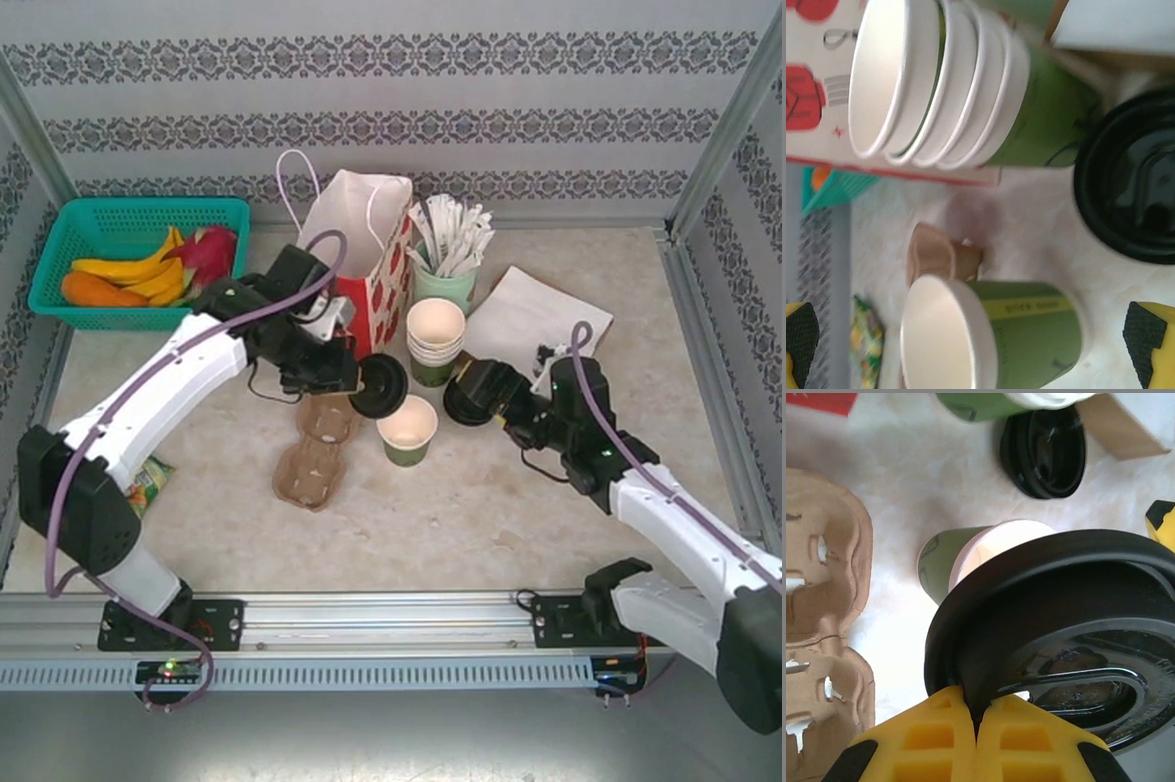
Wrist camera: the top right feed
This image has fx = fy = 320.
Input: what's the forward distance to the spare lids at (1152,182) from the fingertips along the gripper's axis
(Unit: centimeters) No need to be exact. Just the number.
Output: 9
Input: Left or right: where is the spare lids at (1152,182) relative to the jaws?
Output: right
